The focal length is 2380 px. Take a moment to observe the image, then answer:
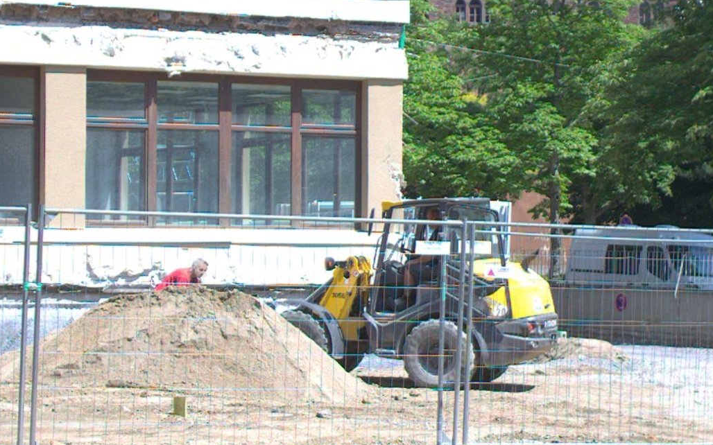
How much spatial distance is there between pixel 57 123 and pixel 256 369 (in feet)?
36.1

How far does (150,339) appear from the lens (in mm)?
28346

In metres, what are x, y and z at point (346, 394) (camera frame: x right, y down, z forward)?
(-0.12, 2.01, 27.95)

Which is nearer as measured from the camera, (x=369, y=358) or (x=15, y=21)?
(x=369, y=358)

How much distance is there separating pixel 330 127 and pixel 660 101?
477 inches

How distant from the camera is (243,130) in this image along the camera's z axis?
39358 millimetres

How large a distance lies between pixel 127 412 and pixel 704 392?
31.9 ft

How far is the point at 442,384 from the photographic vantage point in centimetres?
3050

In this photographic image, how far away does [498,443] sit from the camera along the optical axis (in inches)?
858

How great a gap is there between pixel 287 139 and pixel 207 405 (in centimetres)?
2182

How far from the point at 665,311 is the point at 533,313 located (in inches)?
774

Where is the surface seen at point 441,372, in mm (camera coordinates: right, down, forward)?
(1094, 1914, 30478)

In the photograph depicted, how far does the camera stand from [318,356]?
28383 millimetres

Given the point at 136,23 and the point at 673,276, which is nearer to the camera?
the point at 136,23

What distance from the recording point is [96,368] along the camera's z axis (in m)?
28.3

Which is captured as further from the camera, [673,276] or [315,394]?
[673,276]

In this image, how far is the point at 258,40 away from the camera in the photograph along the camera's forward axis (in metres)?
39.3

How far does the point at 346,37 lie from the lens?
40.1 metres

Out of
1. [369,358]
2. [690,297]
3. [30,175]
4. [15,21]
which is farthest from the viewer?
[690,297]

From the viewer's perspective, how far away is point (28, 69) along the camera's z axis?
123 feet

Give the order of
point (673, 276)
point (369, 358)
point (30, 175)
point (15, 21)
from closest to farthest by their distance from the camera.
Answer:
1. point (369, 358)
2. point (15, 21)
3. point (30, 175)
4. point (673, 276)

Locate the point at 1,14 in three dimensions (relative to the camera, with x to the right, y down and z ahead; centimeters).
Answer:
(-558, -323, 3730)

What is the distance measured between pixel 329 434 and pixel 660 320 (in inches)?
1104
